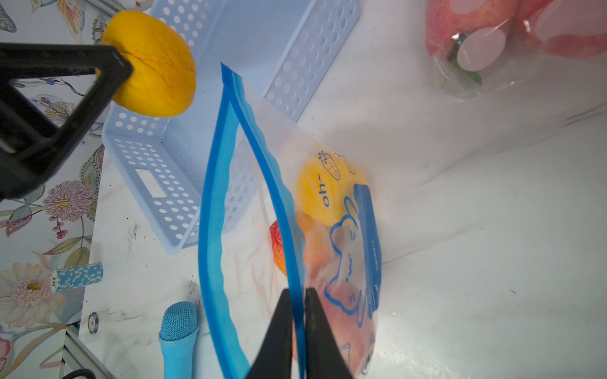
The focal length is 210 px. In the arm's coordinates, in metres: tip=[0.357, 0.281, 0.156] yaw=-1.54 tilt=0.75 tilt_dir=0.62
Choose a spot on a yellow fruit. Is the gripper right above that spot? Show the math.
Yellow fruit: at (156, 92)
Where the gripper would land: (360, 252)
Gap right in the image: about -0.099 m
Gap up in the image: about 0.110 m
Image right, in the arm's axes = (cos(yaw), sin(yaw)) = (cos(-1.54), sin(-1.54)) = (0.031, -1.000)
Image up, in the arm's axes = (-sin(yaw), cos(yaw)) = (1.000, 0.031)
Move = gap right * image right + gap up * image up = -0.099 * (0.031, -1.000) + 0.110 * (1.000, 0.031) = (0.107, 0.102) m
Target = tip + move = (0.357, 0.281) + (0.107, 0.102) = (0.464, 0.383) m
Distance to move = sqrt(0.107^2 + 0.102^2) = 0.148 m
Lined up (within 0.02 m)? 0.148 >= 0.02, so no
